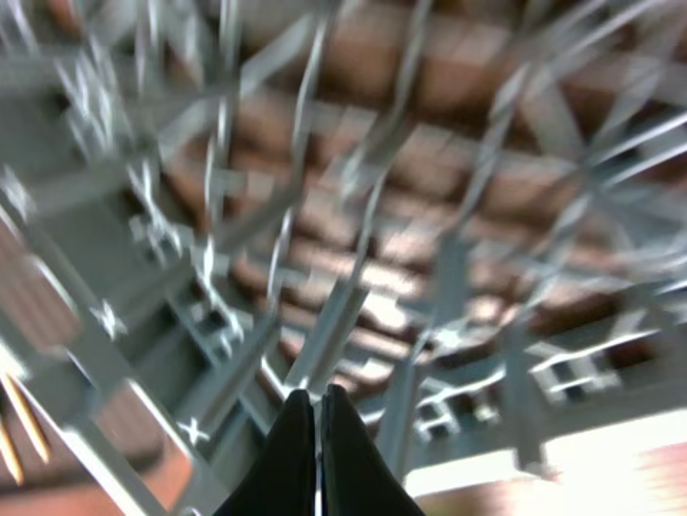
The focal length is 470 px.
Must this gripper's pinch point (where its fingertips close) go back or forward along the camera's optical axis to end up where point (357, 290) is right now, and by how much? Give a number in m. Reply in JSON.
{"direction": "forward", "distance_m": 0.129}

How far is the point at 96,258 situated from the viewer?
230 mm

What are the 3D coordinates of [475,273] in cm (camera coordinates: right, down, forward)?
(5.7, 0.7, 20.8)

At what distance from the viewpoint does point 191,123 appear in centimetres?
21.3

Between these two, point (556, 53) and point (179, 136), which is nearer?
point (556, 53)

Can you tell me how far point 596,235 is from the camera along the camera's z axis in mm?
192

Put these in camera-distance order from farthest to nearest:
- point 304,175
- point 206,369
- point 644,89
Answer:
1. point 206,369
2. point 304,175
3. point 644,89

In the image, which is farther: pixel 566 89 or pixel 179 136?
pixel 179 136

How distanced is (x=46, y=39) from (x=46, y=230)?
3.56 inches

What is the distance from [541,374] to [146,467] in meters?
0.281

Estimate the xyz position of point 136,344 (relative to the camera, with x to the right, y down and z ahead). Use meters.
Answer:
(-0.112, 0.047, 0.243)

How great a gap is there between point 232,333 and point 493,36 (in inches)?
7.41

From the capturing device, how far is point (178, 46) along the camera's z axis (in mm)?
195

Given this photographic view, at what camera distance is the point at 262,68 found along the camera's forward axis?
19.3 centimetres

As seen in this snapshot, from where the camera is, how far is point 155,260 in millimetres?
249

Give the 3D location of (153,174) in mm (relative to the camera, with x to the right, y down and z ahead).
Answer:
(-97, -43, 231)

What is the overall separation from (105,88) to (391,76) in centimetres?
13.4

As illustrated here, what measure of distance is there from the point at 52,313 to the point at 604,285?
0.319m

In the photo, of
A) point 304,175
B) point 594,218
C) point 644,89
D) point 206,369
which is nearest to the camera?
point 644,89

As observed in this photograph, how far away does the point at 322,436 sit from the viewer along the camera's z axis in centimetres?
7.3

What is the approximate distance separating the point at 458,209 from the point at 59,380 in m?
0.189

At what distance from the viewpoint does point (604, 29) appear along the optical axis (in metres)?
0.158

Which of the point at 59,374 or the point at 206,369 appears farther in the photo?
the point at 206,369

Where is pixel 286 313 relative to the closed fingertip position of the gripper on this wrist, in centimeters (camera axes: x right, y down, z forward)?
(-2.3, -0.5, 15.3)

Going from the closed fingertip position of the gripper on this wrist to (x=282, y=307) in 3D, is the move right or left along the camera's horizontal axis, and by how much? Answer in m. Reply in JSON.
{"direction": "left", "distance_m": 0.025}

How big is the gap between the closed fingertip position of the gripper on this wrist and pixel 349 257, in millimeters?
134

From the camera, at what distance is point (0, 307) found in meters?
0.188
